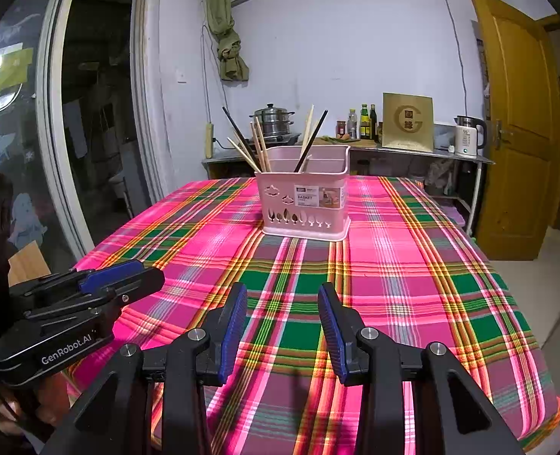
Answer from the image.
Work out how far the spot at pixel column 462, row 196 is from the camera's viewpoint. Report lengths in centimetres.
125.0

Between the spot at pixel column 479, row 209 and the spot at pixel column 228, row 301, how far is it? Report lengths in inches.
65.0

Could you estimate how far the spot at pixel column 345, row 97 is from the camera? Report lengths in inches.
57.2

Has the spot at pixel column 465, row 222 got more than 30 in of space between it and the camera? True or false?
True.

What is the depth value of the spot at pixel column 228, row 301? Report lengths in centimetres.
10.1

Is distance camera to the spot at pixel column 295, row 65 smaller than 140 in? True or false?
True.

